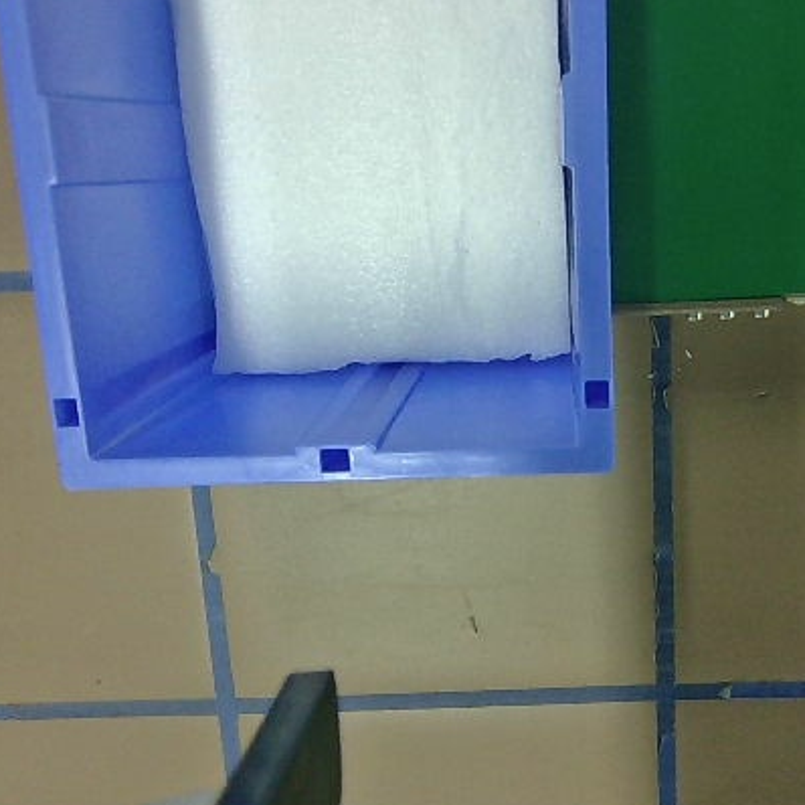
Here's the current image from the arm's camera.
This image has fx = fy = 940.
I need to line up with the white foam. How far sideways?
Left 0.091 meters.
How far forward must the end effector still travel before its fingertips draw even with the white foam?
0.265 meters.
